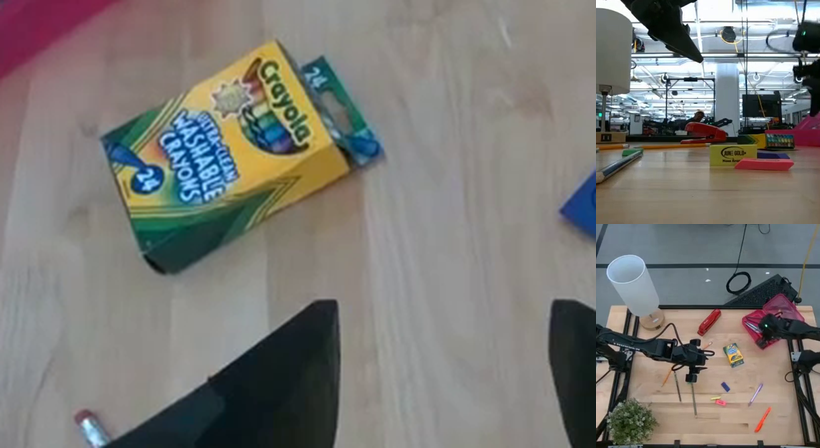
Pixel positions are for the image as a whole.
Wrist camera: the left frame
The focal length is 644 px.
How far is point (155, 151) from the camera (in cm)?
28.9
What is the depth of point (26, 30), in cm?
35.5
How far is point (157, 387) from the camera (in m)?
0.271
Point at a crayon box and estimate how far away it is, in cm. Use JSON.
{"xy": [236, 155], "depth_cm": 28.1}
